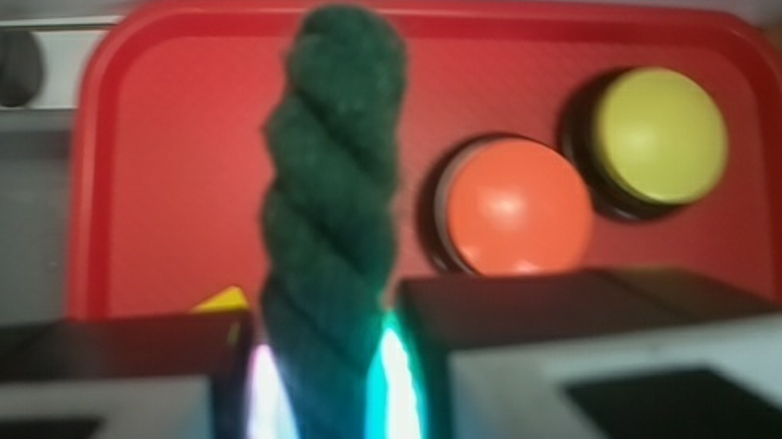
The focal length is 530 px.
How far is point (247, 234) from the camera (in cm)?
27.5
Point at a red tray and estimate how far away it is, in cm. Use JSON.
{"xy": [181, 90], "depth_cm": 28.3}
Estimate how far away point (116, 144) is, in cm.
27.7
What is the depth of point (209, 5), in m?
0.278
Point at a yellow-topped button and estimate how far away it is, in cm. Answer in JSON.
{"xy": [657, 127], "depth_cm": 25.9}
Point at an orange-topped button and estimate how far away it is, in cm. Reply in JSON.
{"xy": [511, 202], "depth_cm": 24.8}
